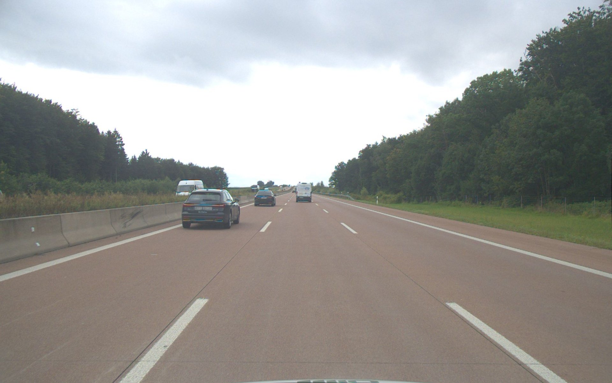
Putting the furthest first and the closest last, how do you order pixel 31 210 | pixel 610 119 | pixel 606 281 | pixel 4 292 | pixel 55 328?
pixel 610 119 → pixel 31 210 → pixel 606 281 → pixel 4 292 → pixel 55 328

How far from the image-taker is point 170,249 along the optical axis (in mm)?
13053

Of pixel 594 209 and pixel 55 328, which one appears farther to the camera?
pixel 594 209

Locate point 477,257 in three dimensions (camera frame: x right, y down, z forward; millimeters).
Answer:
(3986, 1565, 12328)

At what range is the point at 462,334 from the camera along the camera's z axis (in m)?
5.67

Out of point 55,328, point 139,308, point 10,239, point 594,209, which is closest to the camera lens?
point 55,328

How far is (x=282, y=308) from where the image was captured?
22.3 ft

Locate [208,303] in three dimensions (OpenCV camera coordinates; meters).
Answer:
(-1.40, 1.49, 7.00)

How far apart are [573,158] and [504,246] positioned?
172ft

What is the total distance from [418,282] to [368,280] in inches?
33.9

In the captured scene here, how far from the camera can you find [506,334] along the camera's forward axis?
567cm

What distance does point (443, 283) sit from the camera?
8.81 meters

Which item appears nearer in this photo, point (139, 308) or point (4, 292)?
point (139, 308)

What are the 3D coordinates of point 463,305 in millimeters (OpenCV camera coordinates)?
(2097, 1530, 7061)

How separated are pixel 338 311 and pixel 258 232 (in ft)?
40.3

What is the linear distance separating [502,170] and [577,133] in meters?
12.1

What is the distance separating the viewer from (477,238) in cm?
1742

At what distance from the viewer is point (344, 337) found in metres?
5.52

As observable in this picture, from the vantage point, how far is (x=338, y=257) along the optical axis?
11909 mm

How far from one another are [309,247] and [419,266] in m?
4.15

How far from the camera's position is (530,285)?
867 cm

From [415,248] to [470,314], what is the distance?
7588 millimetres

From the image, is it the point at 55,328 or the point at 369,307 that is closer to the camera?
the point at 55,328
